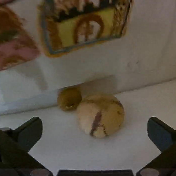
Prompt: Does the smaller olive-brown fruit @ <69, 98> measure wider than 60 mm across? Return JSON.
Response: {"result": false}

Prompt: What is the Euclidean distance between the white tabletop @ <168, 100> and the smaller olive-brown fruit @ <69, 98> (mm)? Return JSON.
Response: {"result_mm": 129}

